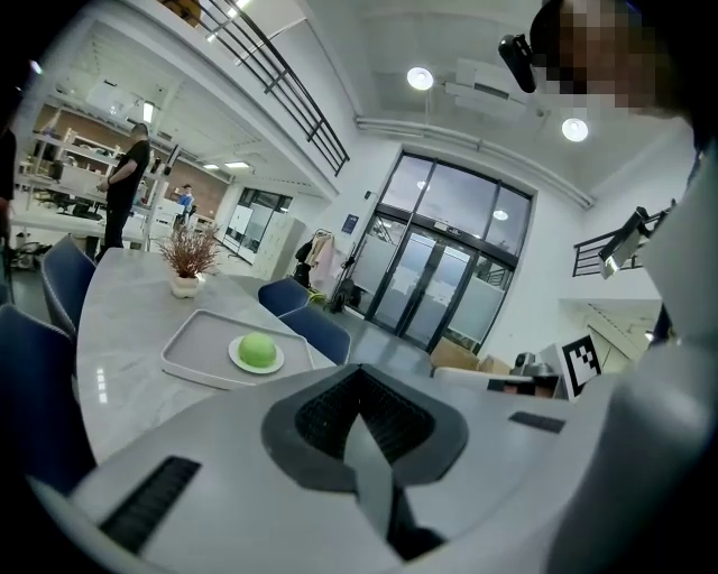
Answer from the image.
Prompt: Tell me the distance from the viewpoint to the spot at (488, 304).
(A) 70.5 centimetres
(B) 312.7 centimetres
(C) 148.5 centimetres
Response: B

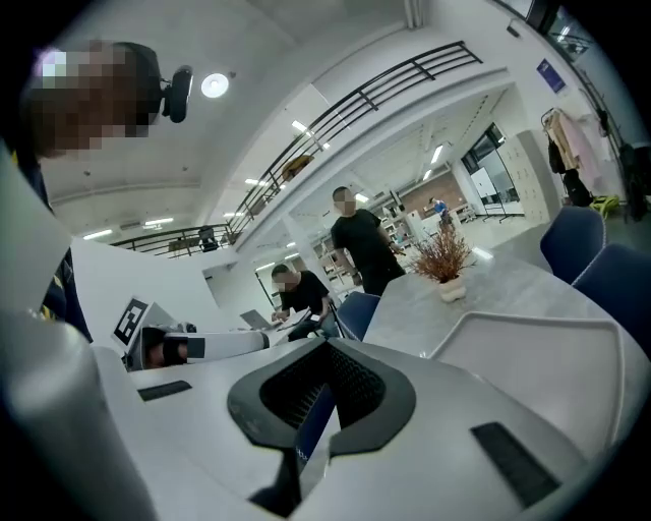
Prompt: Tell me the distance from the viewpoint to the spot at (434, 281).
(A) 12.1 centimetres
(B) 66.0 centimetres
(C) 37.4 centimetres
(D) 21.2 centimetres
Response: B

